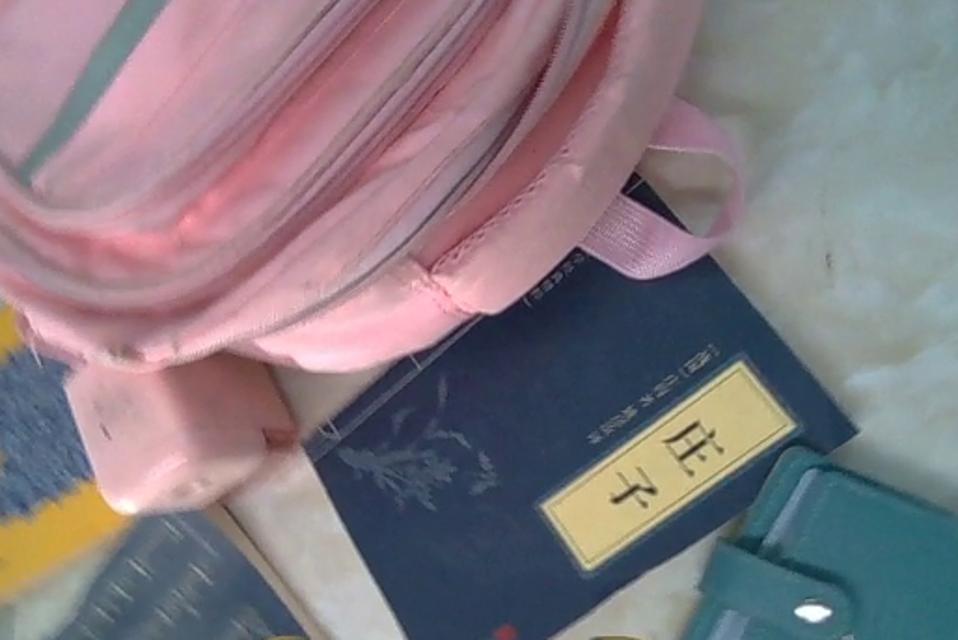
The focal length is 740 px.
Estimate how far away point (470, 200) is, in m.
0.244
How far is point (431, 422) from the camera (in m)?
0.307
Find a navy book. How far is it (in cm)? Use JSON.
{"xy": [578, 482], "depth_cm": 28.1}
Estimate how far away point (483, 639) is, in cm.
28.7
